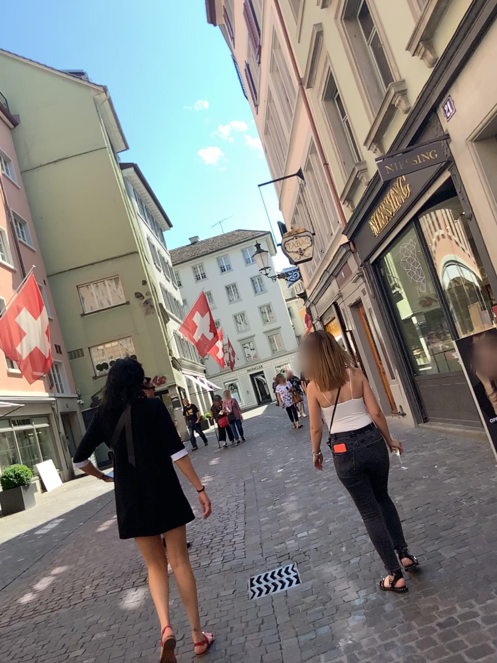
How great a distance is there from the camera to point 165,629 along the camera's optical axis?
9.87 feet

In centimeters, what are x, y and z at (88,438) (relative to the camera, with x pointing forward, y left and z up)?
(313, 92, -61)

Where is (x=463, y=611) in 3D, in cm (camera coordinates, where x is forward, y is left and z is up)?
(268, -104, -136)

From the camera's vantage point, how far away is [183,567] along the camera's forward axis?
3152 millimetres

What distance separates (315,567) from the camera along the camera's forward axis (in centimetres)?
389

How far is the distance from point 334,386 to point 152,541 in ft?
4.49

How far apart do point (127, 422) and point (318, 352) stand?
120 cm

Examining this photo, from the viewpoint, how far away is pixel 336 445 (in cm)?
321

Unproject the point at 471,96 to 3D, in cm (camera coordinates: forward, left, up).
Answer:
(454, -182, 192)

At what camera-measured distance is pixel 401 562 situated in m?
3.17

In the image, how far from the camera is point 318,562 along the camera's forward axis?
3.98m

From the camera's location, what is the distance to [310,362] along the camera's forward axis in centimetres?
339

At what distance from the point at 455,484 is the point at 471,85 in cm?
334

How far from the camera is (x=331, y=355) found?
3.36 meters

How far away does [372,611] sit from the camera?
298 centimetres
